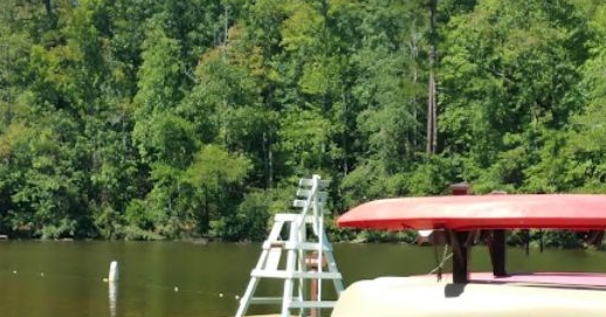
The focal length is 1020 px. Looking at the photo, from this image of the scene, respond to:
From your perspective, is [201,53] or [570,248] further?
[201,53]

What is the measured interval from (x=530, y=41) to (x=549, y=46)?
118 cm

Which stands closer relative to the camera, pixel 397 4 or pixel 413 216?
pixel 413 216

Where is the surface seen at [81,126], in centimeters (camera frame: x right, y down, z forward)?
(-1379, -198, 6449)

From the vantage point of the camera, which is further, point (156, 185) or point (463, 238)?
point (156, 185)

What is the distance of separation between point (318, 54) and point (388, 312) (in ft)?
158

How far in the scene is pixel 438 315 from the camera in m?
10.6

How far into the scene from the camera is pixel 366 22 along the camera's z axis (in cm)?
5774

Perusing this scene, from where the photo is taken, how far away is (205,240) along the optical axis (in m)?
56.5

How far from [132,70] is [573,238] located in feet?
101

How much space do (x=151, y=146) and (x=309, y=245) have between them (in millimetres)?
46099

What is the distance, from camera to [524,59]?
50.0 metres

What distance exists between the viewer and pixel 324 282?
25022mm

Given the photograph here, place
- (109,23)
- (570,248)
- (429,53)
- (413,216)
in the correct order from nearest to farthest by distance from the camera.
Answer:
(413,216)
(570,248)
(429,53)
(109,23)

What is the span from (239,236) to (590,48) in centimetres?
2145

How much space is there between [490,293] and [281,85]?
50673 mm

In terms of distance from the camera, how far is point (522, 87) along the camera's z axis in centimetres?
5037

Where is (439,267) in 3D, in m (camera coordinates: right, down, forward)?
(1.56, 1.24, 11.50)

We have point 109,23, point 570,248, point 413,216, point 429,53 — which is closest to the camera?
point 413,216

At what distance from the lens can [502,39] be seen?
50.8 metres

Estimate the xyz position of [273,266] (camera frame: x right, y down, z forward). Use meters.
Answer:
(-0.47, 1.72, 16.28)

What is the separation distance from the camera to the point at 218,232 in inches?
2240

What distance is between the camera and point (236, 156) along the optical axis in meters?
58.1
